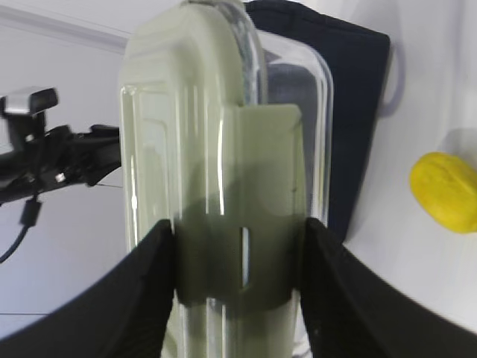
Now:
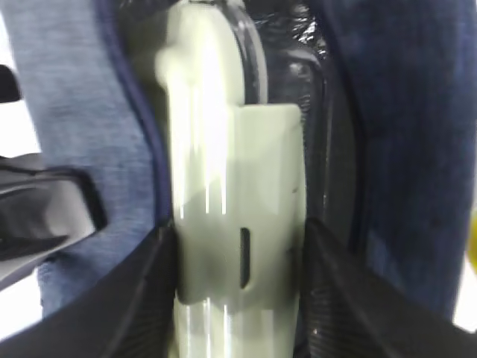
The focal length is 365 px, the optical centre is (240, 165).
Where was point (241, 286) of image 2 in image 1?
moved
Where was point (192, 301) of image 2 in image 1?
moved
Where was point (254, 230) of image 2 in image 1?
moved
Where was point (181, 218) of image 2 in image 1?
moved
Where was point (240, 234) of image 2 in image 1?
moved
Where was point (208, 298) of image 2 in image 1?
moved
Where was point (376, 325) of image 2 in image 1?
on the gripper
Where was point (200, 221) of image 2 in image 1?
moved
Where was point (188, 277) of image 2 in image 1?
moved
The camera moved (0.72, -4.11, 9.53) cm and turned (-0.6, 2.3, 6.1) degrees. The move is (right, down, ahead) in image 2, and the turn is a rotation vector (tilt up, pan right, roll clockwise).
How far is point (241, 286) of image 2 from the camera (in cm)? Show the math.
Match in image 1: it moved, so can't triangulate
Depth ≈ 10.2 cm
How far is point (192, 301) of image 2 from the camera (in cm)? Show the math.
Match in image 1: it moved, so can't triangulate
Depth ≈ 10.7 cm
